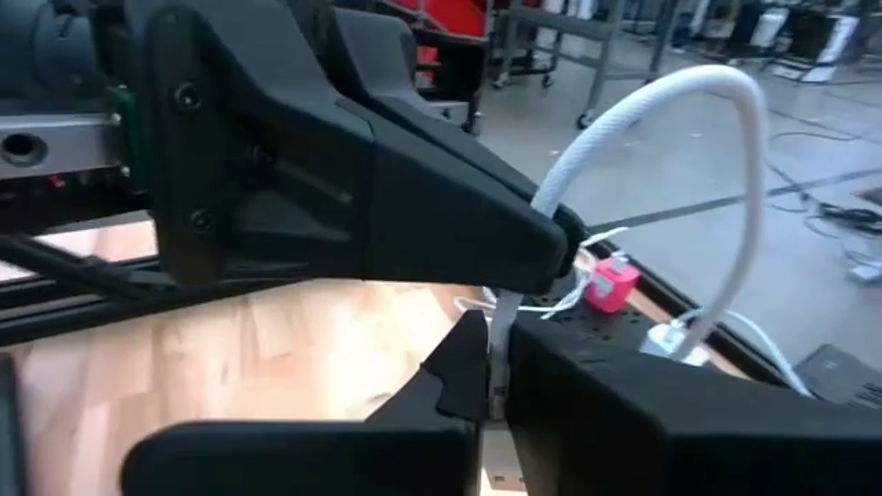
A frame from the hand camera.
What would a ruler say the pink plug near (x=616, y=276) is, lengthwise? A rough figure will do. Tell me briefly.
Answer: The maximum extent of the pink plug near (x=616, y=276) is roughly 6 centimetres.
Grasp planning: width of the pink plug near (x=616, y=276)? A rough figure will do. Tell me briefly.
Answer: The span of the pink plug near (x=616, y=276) from edge to edge is 4 centimetres.
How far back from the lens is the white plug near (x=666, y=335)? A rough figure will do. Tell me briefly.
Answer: The z-distance from the camera to the white plug near (x=666, y=335) is 35 centimetres.
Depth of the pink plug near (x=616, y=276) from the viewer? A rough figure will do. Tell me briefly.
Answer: The range from the camera to the pink plug near (x=616, y=276) is 42 centimetres.
